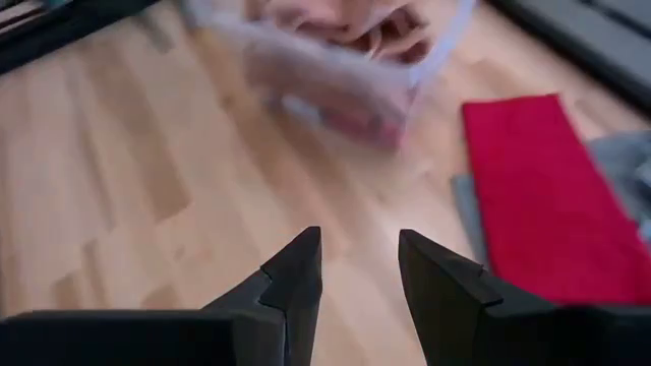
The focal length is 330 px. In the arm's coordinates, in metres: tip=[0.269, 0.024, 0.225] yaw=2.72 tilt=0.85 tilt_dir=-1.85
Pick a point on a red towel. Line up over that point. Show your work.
Red towel: pixel (538, 193)
Going straight down, the gripper lands at: (379, 316)
Error right in the image ≈ 0.169 m
Error up in the image ≈ 0.113 m
Image right, in the arm's axes = (cos(yaw), sin(yaw)) = (cos(2.72), sin(2.72)) = (-0.912, 0.409)
Image up, in the arm's axes = (-sin(yaw), cos(yaw)) = (-0.409, -0.912)
Move = error right * image right + error up * image up = 0.169 * (-0.912, 0.409) + 0.113 * (-0.409, -0.912) = (-0.200, -0.034) m
Target = tip + move = (0.269, 0.024) + (-0.200, -0.034) = (0.069, -0.010) m
Distance to move = sqrt((-0.200)^2 + (-0.034)^2) = 0.203 m
Already lined up (within 0.02 m)? 0.203 >= 0.02, so no
